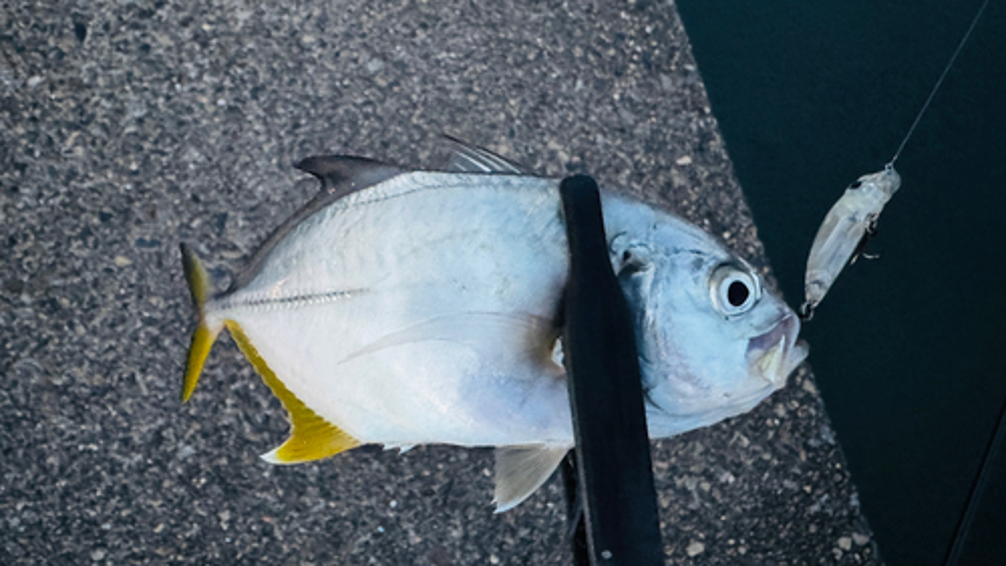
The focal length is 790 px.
[request] narrower than 5cm, the fish at 477,313? Yes or no?
[reply] no
[request] How much distance separates the camera from the fish at 477,313? A rough figure will do.
[reply] The fish at 477,313 appears at a camera distance of 23cm.
[request] Need the fishing lure at 846,232's length. A rough figure will do.
[reply] From one end to the other, the fishing lure at 846,232 is roughly 6cm.
[request] Measure the fish at 477,313 for me, longest side. A rough figure will do.
[reply] Along its longest axis, the fish at 477,313 measures 18cm.
[request] Depth reading at the fishing lure at 846,232? A rough figure will do.
[reply] The fishing lure at 846,232 sits 30cm from the camera.
